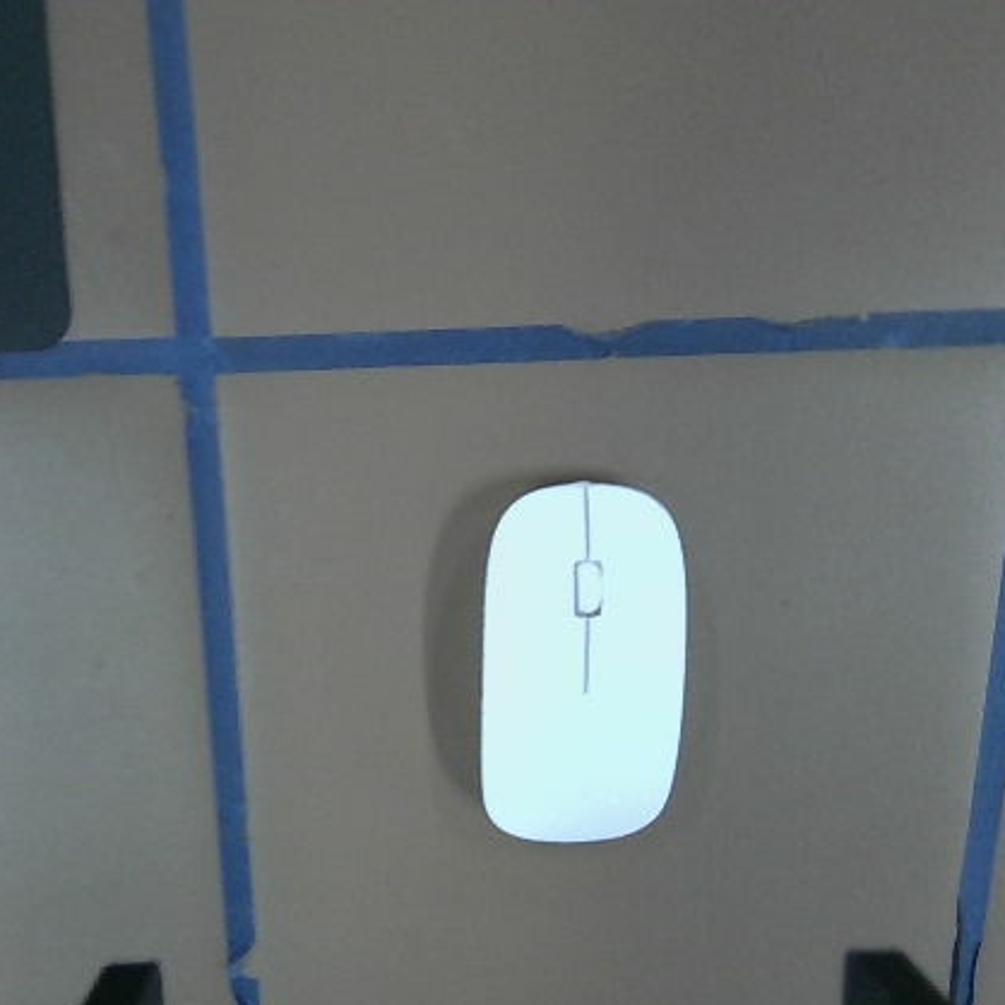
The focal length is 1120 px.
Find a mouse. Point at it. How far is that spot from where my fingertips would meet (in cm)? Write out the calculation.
Where the fingertips would meet: at (495, 979), depth: about 16.0 cm
Mouse: at (587, 563), depth: about 32.1 cm
Forward = object depth - fingertip depth = 32.1 - 16.0 = 16.1 cm
Right of the fingertips: about 3.8 cm
Down from the fingertips: about -6.1 cm
Total distance = sqrt(forward^2 + right^2 + down^2) = sqrt(16.1^2 + 3.8^2 + (-6.1)^2) = 17.6 cm
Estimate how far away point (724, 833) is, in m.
0.361
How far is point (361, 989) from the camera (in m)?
0.377
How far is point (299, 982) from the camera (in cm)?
37.6
